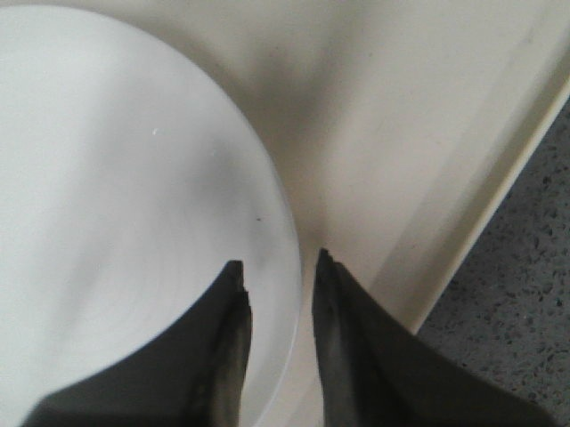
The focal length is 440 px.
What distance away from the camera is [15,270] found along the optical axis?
0.170m

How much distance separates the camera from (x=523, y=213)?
152mm

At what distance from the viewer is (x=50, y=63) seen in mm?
158

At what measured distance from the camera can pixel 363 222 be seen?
0.513ft

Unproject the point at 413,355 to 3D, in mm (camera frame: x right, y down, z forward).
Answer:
(22, 28, 76)

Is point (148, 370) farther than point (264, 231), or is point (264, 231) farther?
point (264, 231)

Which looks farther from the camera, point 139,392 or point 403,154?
point 403,154

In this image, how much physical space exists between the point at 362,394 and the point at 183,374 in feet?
0.109

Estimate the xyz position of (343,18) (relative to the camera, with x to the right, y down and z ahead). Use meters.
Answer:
(0.020, -0.060, 0.150)

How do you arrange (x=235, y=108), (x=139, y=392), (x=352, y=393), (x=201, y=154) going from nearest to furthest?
(x=139, y=392) < (x=352, y=393) < (x=235, y=108) < (x=201, y=154)

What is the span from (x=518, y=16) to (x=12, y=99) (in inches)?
7.13

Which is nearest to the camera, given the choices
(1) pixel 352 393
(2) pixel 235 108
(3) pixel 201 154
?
(1) pixel 352 393

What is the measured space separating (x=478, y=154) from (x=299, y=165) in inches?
2.41

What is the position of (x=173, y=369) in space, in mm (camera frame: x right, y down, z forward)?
(-17, 27, 68)

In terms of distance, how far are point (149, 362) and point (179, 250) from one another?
3.67 inches

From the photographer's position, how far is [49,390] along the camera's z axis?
17.3 cm

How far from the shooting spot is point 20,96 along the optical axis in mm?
163

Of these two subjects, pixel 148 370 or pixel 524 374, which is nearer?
pixel 148 370

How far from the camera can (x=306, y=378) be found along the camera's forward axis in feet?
0.537

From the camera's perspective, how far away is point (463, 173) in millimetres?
151

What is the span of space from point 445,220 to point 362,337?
8.3cm

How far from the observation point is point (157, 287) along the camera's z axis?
0.539 feet

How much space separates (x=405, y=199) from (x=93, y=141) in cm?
11.5
